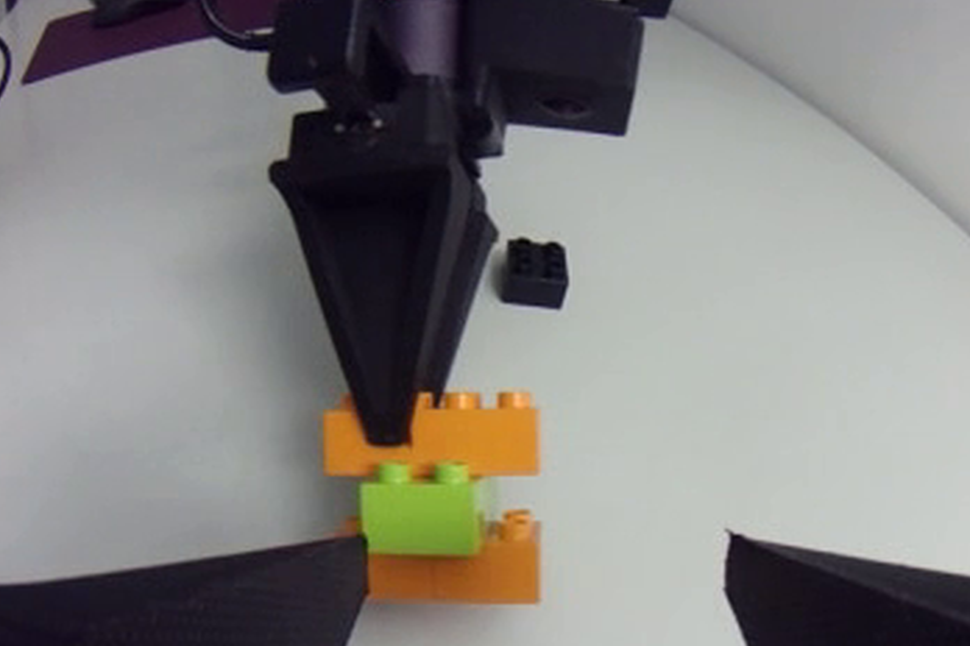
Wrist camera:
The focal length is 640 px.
Which is the far one, the square black brick @ (533, 271) or the lime green brick @ (430, 510)?
Answer: the square black brick
What would a ruler say the lime green brick @ (430, 510) is, lengthwise?
Answer: 3.4 centimetres
